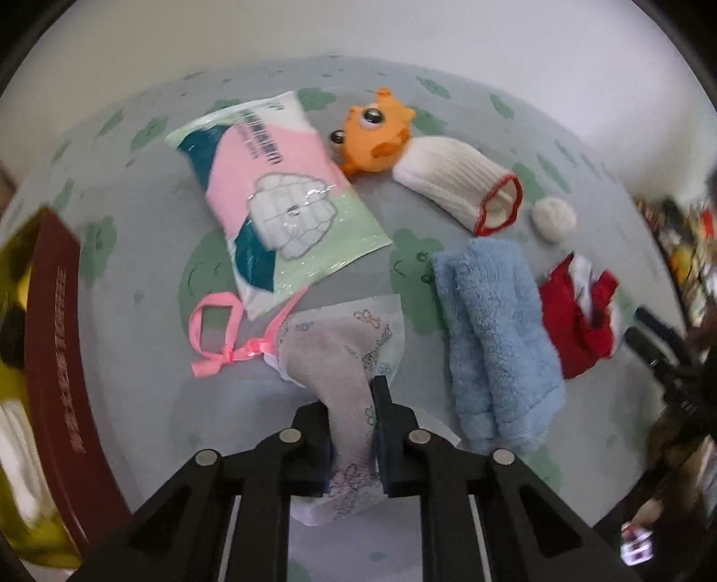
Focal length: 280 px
From where the picture was taken, the spot at x=135, y=370 is about 113 mm away.
The z-distance from the camera to the spot at x=265, y=433 is 111 mm.
In the comparison between the spot at x=479, y=172 and the spot at x=562, y=429, the closer to the camera is the spot at x=562, y=429.
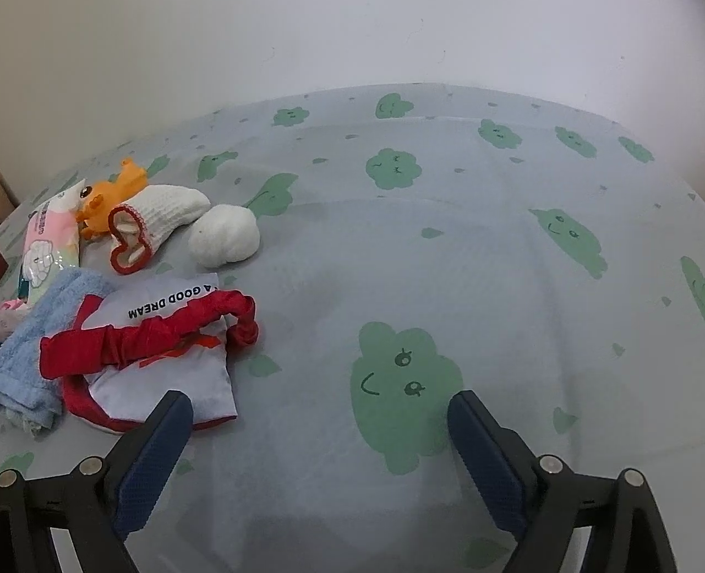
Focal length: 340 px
From where the picture was taken, the spot at x=191, y=565 is about 79 mm away.
The z-distance from the camera to the spot at x=527, y=191 is 208 mm.
In the comparison between the spot at x=174, y=344 and the spot at x=358, y=530, the closer to the camera is the spot at x=358, y=530.
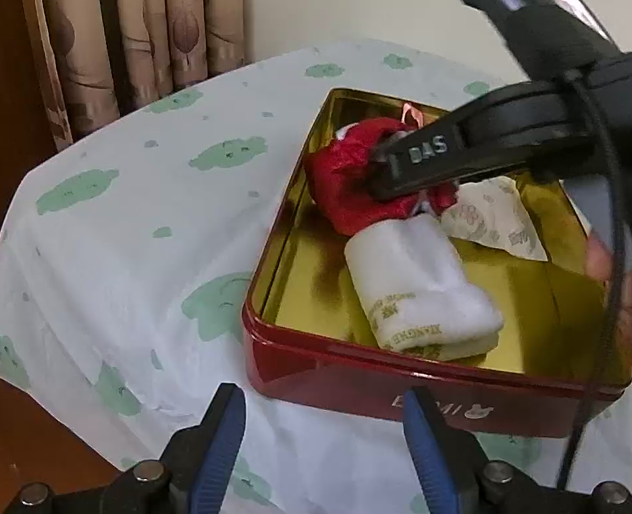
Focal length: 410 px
From where the picture was taken, the spot at x=579, y=345 is about 190 mm away.
The z-distance from the camera to the spot at x=392, y=431 is 165 mm.
In the comparison between the spot at x=453, y=45 and the spot at x=196, y=262, the closer to the camera is the spot at x=196, y=262.
